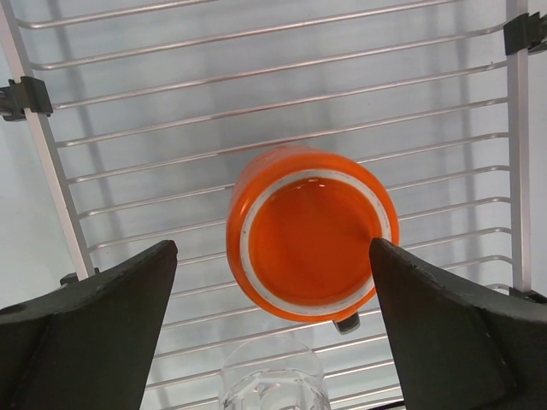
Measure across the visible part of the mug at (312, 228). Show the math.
True size ≈ 8.1 cm
Endpoints: (292, 320), (330, 153)
Size in pixels = √((330 − 292)² + (320 − 153)²) = 171 px
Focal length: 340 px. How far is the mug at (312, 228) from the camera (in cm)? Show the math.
Distance = focal length × true size ÷ size in pixels = 340 × 8.1 ÷ 171 = 16.1 cm
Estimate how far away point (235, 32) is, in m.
0.251
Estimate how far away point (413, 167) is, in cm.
28.4
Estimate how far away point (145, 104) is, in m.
0.257
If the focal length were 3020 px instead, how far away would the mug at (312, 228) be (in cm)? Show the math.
Distance = focal length × true size ÷ size in pixels = 3020 × 8.1 ÷ 171 = 143.1 cm
